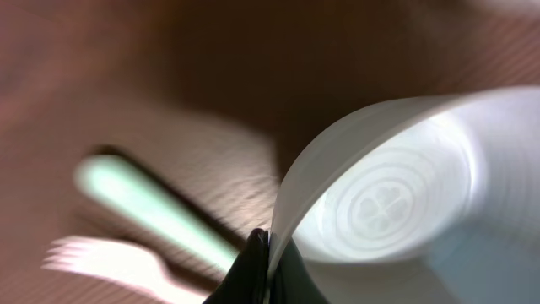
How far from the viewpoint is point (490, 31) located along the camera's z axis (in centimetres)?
11.9

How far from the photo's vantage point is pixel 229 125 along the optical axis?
0.425ft

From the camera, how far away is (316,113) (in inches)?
5.06

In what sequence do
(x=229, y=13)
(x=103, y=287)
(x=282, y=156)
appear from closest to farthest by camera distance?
(x=229, y=13) < (x=282, y=156) < (x=103, y=287)

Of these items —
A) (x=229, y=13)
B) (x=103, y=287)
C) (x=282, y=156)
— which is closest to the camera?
(x=229, y=13)

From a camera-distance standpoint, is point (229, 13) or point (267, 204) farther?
point (267, 204)

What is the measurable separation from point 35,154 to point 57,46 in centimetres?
5.4

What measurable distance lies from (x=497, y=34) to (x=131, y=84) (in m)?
0.163

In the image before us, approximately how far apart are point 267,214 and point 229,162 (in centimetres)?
3.5

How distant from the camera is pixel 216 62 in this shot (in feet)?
0.392

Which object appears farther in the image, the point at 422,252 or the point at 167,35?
the point at 422,252

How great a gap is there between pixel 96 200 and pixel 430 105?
0.549 ft

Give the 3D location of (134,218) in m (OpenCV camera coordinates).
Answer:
(-0.071, 0.036, 0.145)

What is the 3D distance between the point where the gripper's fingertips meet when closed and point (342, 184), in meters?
0.052

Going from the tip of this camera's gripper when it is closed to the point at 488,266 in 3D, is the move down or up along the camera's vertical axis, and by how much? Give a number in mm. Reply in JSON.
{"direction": "down", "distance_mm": 20}

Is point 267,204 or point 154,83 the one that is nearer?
point 154,83

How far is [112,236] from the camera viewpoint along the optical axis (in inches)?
5.83

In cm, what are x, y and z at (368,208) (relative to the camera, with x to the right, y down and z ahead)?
(4.9, 2.8, 13.4)

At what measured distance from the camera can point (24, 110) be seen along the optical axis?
124 millimetres

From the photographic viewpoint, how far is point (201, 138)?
131 mm

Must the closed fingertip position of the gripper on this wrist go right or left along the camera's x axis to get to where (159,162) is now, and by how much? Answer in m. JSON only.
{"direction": "left", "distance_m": 0.053}

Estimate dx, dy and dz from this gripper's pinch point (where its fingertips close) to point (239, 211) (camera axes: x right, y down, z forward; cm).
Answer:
(-1.5, -0.3, 5.0)

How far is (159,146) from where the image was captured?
0.433 ft

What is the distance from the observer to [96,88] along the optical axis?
4.79 inches

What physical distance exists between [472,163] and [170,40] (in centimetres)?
14.9

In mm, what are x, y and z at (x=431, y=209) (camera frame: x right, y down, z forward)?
(82, 29, 136)

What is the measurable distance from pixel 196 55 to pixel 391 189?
109mm
